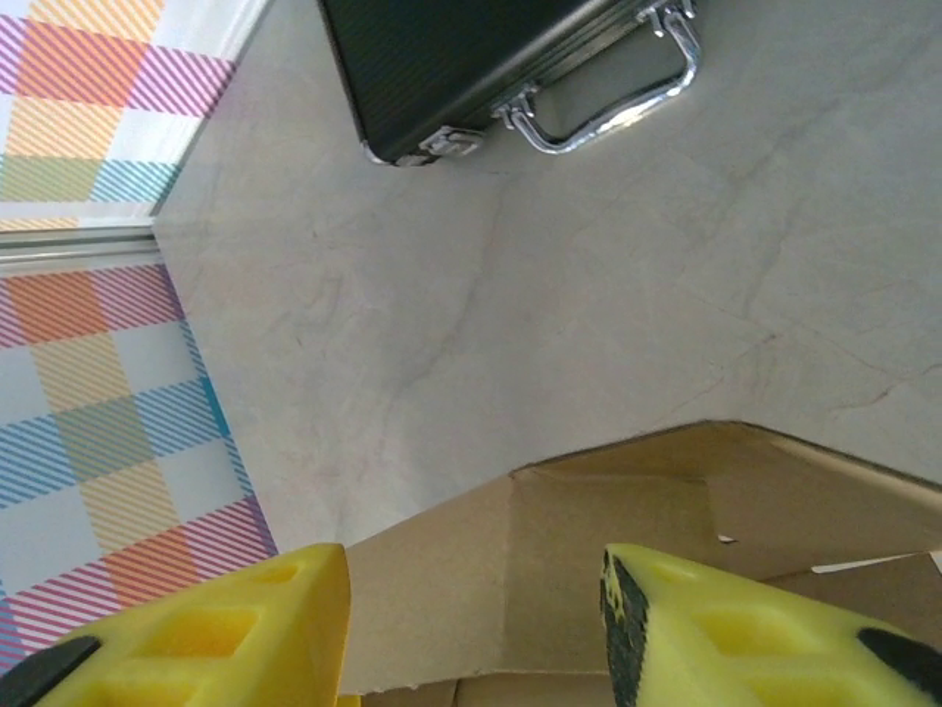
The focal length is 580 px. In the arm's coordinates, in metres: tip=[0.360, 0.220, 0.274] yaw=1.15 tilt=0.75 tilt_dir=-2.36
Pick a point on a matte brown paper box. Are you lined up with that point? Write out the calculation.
Matte brown paper box: at (476, 595)
Spot straight below the gripper: (570, 507)
Gap right in the image: about -0.011 m
Gap up in the image: about -0.016 m
Image right, in the arm's axes = (cos(yaw), sin(yaw)) = (cos(1.15), sin(1.15)) = (0.408, 0.913)
Image up, in the arm's axes = (-sin(yaw), cos(yaw)) = (-0.913, 0.408)
Move = gap right * image right + gap up * image up = -0.011 * (0.408, 0.913) + (-0.016) * (-0.913, 0.408) = (0.010, -0.017) m
New position = tip + move = (0.360, 0.220) + (0.010, -0.017) = (0.370, 0.203) m
Distance to move = sqrt(0.010^2 + (-0.017)^2) = 0.01972 m
Lined up (within 0.02 m)? 0.01972 < 0.02, so yes
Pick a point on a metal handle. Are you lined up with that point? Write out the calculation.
Metal handle: at (655, 95)
Spot straight below the gripper: (570, 507)
Gap right in the image: about -0.081 m, after correcting for the viewing angle (in raw pixels, the point is right of the landing spot)
Gap up in the image: about 0.123 m
Image right, in the arm's axes = (cos(yaw), sin(yaw)) = (cos(1.15), sin(1.15)) = (0.408, 0.913)
Image up, in the arm's axes = (-sin(yaw), cos(yaw)) = (-0.913, 0.408)
Move = gap right * image right + gap up * image up = -0.081 * (0.408, 0.913) + 0.123 * (-0.913, 0.408) = (-0.145, -0.024) m
New position = tip + move = (0.360, 0.220) + (-0.145, -0.024) = (0.215, 0.196) m
Distance to move = sqrt((-0.145)^2 + (-0.024)^2) = 0.147 m
Lined up (within 0.02 m)? 0.147 >= 0.02, so no
